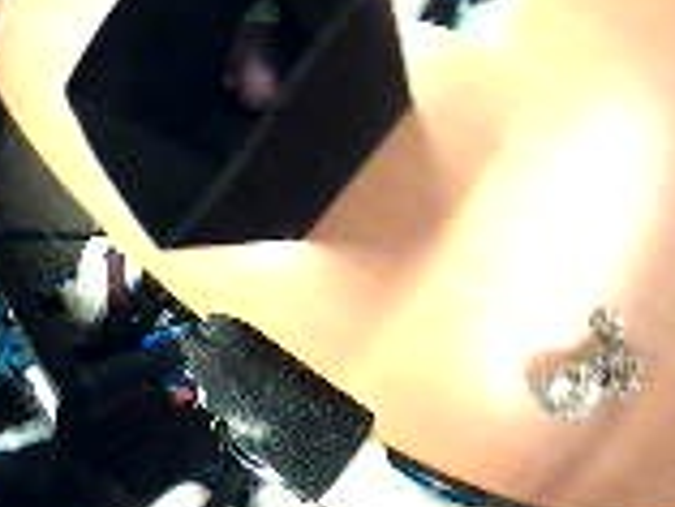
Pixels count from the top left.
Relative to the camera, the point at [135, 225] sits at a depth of 596 millimeters.
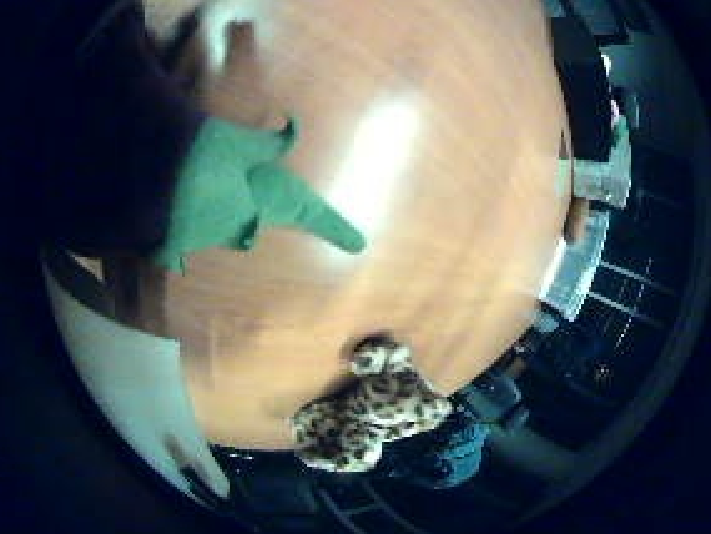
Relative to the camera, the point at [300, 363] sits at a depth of 134 millimeters.
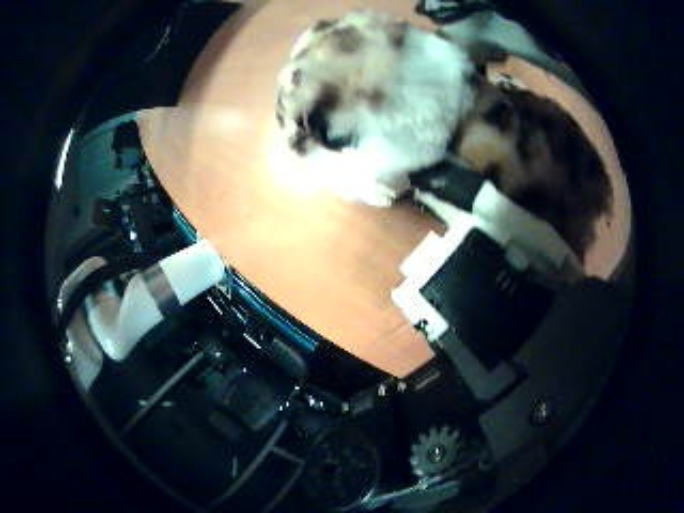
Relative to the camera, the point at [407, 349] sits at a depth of 149 millimeters.
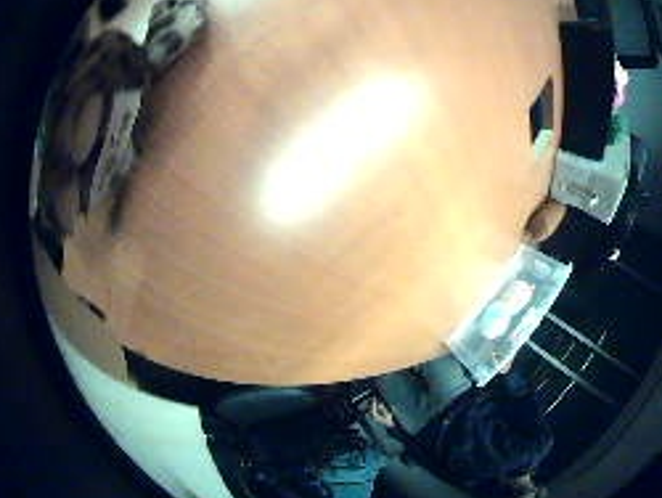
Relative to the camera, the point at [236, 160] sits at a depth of 105 millimeters.
